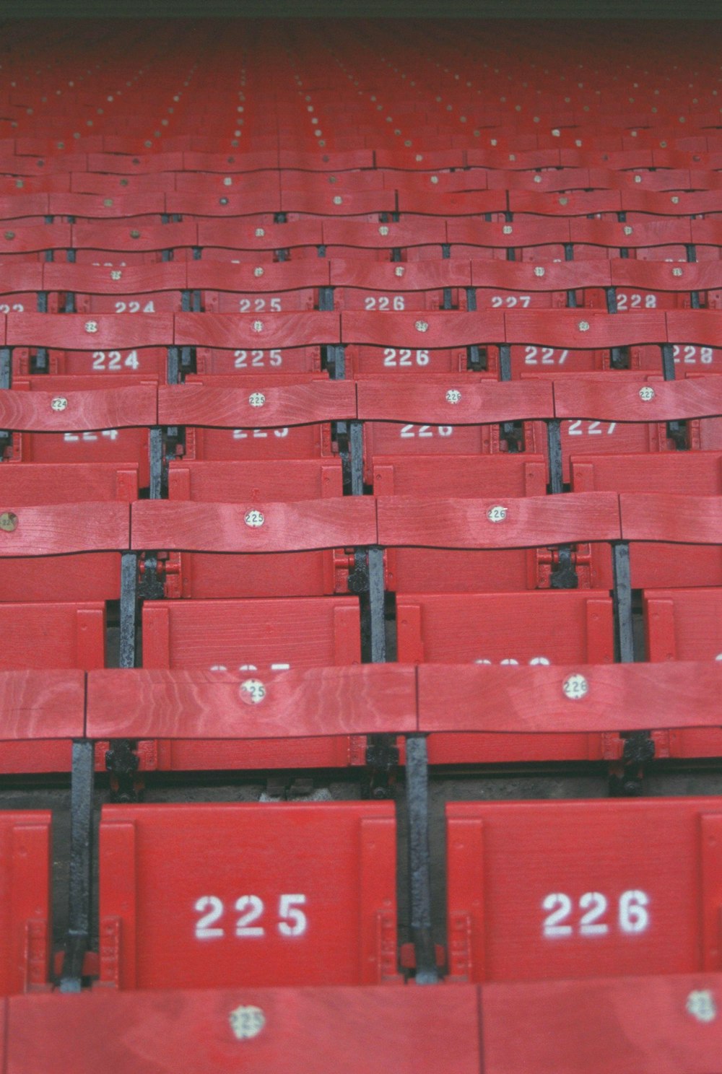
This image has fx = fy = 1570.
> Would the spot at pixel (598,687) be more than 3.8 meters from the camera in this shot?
no
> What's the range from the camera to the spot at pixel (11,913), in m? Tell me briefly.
Depth: 2.10 meters.
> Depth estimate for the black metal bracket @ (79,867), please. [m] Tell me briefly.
2.16 meters from the camera.
